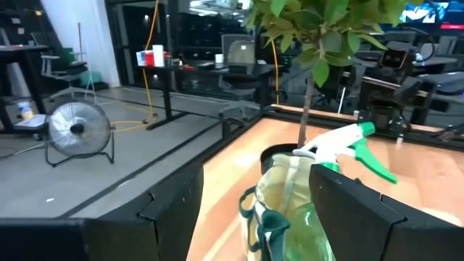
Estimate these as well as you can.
Q: Relative to the gripper, how far over to the left or right is the bag @ [271, 199] (cm)? Leave out the unit. Use signs: + is right.
A: 2.8
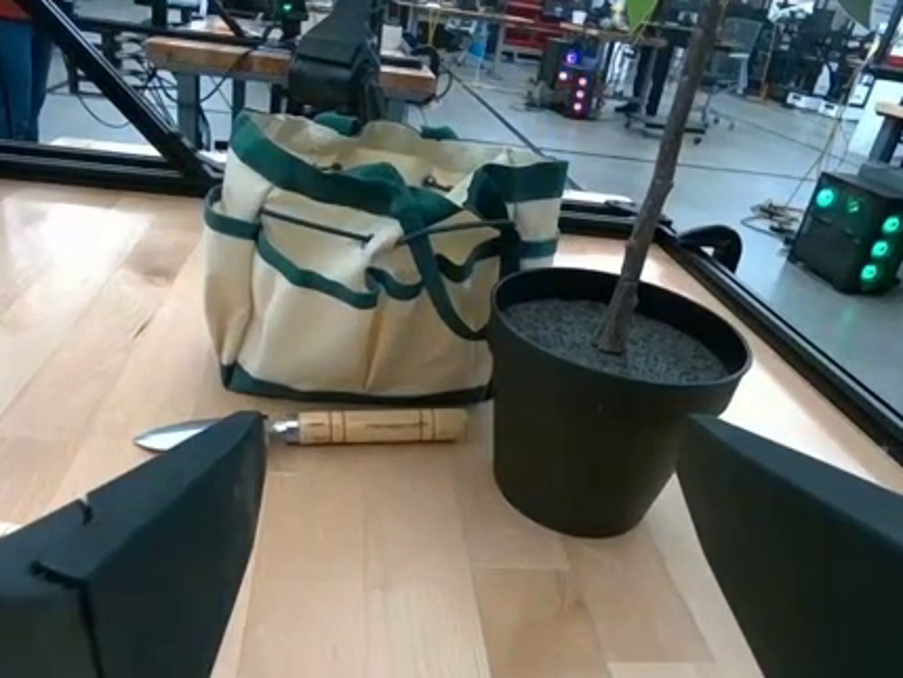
Q: Relative to the gripper, how far over to the left or right is the bag @ [373, 220] (cm)? Leave out the unit. Use signs: + is right.
A: -3.2
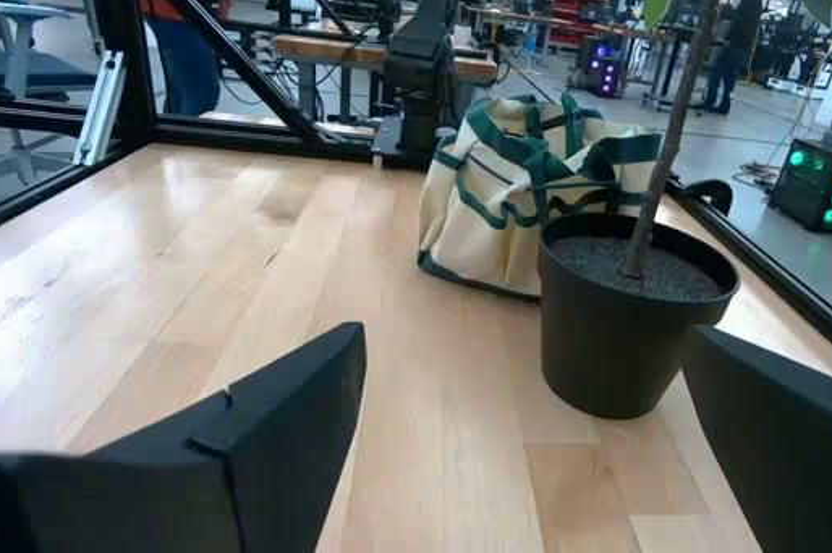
Q: Relative to the gripper, how far over to the left or right is the bag @ [536, 164] (cm)? Leave out the unit. Count right as positive.
A: 2.5
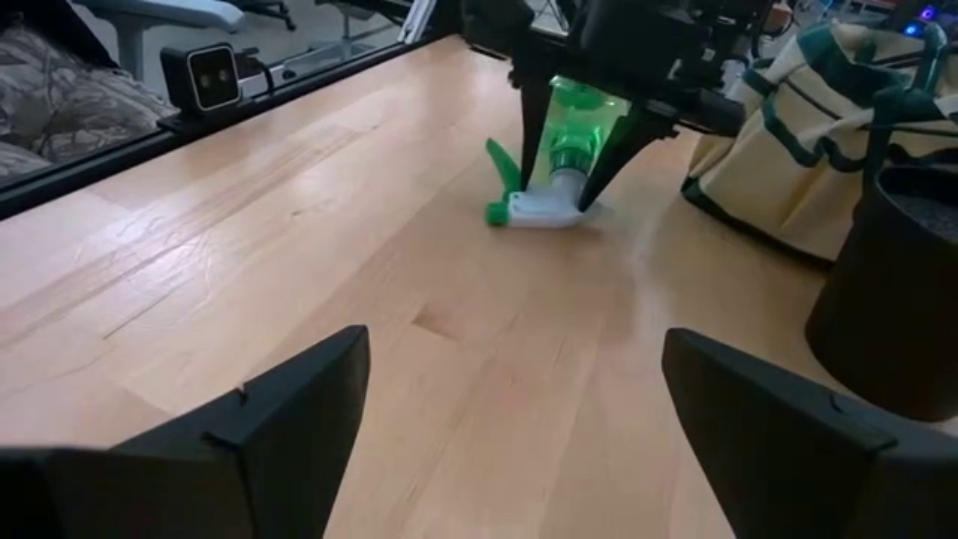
Q: Relative to the gripper, how far over to the left or right is the bag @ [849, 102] (cm)? Leave out the unit. Count right as positive.
A: 21.5
